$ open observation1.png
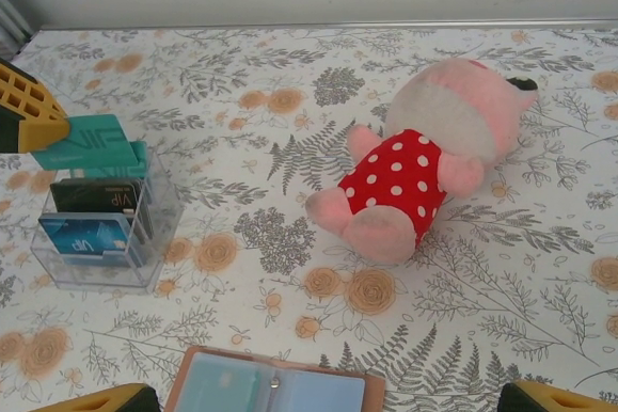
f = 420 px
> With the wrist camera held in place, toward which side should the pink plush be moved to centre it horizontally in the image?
left
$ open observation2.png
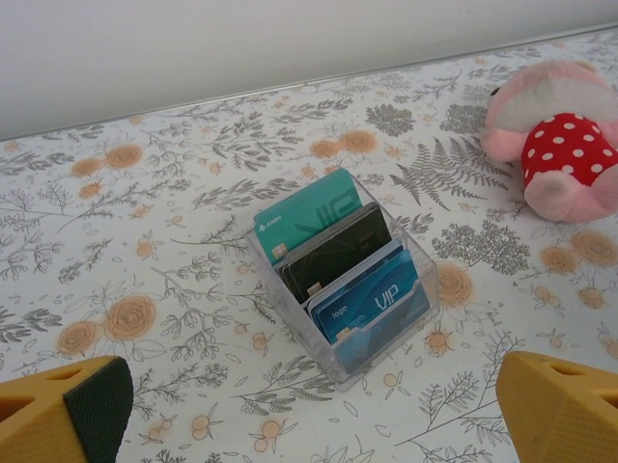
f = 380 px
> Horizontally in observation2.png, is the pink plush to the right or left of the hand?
right
